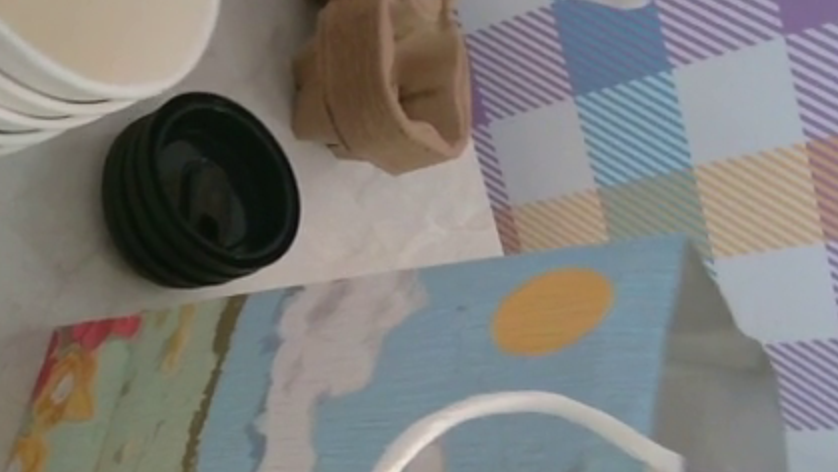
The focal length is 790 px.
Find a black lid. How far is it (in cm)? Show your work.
Position in the image: (201, 189)
Endpoints: (111, 236), (282, 151)
Apparent size = √((282 - 111)² + (236 - 151)²) = 191 px
Physical size ≈ 9.7 cm
Depth = focal length × physical size / apparent size = 790 × 9.7 / 191 = 40.1 cm
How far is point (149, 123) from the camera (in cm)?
35.0
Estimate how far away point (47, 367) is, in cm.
34.3
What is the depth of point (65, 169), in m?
0.369
